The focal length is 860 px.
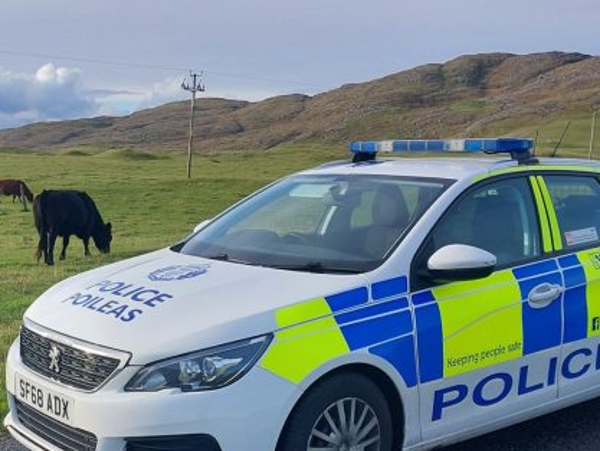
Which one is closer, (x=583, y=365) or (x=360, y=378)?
(x=360, y=378)

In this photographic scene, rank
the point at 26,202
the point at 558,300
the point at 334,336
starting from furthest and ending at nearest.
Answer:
1. the point at 26,202
2. the point at 558,300
3. the point at 334,336

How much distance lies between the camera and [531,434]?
207 inches

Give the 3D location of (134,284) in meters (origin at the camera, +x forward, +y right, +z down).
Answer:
(4.37, -0.84, 0.30)

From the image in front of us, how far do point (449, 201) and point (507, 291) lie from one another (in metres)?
0.59

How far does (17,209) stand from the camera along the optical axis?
34105 millimetres

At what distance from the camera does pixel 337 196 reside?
522 cm

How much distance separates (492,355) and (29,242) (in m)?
20.3

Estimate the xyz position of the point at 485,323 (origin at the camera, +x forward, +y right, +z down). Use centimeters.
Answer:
(450, 98, 52)

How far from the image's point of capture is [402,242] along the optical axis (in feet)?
14.6

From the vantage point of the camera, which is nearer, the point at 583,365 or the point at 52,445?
the point at 52,445

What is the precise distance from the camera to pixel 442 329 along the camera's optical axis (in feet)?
14.1

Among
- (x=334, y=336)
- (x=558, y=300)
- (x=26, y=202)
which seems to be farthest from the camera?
(x=26, y=202)

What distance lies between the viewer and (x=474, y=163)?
531 cm

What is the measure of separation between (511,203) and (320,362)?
74.3 inches

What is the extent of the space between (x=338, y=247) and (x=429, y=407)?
0.98 m

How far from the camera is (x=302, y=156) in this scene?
7704 cm

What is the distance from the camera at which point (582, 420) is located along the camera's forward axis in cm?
558

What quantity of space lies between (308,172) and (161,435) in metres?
2.60

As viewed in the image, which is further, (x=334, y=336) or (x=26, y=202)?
(x=26, y=202)

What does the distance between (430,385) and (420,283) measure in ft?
1.68

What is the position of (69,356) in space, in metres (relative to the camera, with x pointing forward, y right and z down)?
(3.91, -1.05, 0.60)

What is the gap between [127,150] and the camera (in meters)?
73.2
